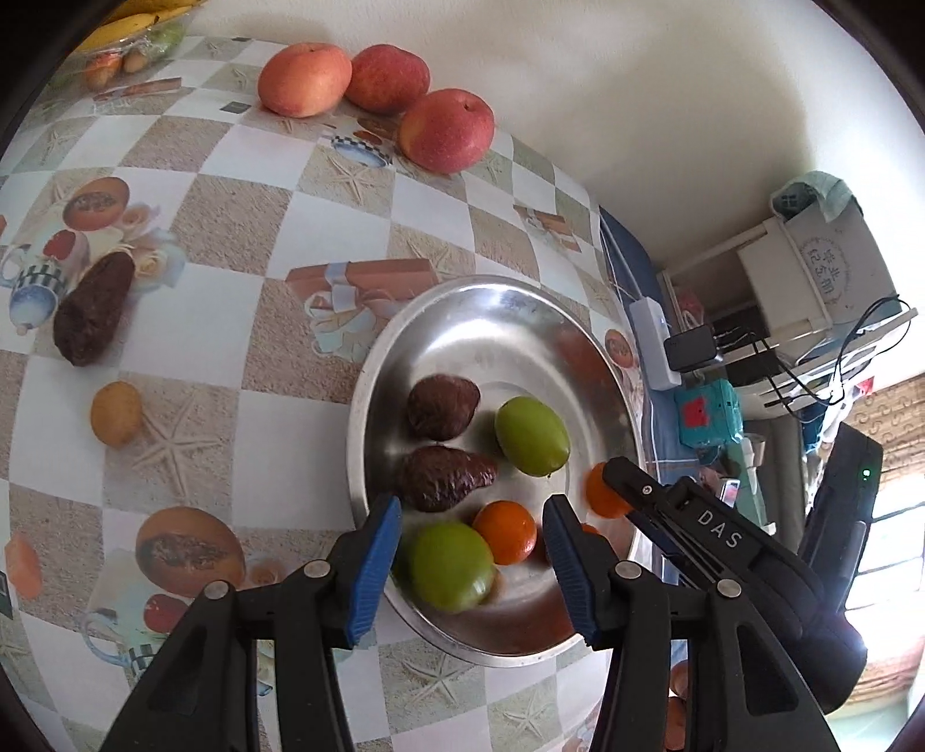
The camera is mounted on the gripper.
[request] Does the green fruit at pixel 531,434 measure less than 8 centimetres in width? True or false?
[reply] True.
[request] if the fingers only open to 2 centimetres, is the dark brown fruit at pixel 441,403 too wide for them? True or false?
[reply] True.
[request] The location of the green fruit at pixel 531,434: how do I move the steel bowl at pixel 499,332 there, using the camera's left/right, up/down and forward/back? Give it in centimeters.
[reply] 1.5 centimetres right, 6.7 centimetres down and 3.6 centimetres back.
